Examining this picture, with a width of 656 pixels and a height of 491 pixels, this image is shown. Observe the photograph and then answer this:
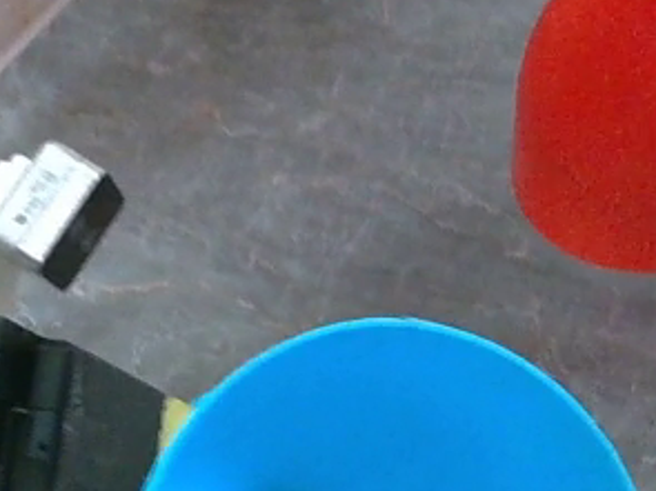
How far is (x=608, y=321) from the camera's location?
1.539ft

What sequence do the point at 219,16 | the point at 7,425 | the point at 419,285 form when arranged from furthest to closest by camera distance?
the point at 219,16 > the point at 419,285 > the point at 7,425

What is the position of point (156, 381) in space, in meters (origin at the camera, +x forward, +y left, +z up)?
(0.494, 0.100, -0.079)

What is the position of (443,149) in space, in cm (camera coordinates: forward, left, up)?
(53.8, -6.8, 5.7)

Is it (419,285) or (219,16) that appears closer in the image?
(419,285)

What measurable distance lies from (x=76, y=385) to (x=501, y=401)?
0.15 meters

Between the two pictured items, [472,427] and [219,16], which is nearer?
[472,427]

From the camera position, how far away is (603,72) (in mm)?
240

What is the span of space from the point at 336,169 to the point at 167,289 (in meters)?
0.13

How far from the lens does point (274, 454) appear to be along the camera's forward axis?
0.557 ft

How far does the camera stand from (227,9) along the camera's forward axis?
627 mm

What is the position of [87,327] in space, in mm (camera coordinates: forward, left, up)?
(519, 147, -51)

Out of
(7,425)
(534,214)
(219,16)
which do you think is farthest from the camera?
(219,16)

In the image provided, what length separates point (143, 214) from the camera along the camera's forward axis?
21.76 inches

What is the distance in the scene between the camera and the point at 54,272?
28.6 cm

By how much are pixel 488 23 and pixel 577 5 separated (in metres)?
0.34

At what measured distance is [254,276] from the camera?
517 mm

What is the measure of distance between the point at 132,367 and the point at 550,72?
325mm

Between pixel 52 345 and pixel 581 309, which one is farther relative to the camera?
pixel 581 309

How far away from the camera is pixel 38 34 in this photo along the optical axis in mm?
651

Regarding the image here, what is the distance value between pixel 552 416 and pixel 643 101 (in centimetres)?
11.9

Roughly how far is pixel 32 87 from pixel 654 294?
44.0 cm

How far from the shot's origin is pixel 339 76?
1.898 ft
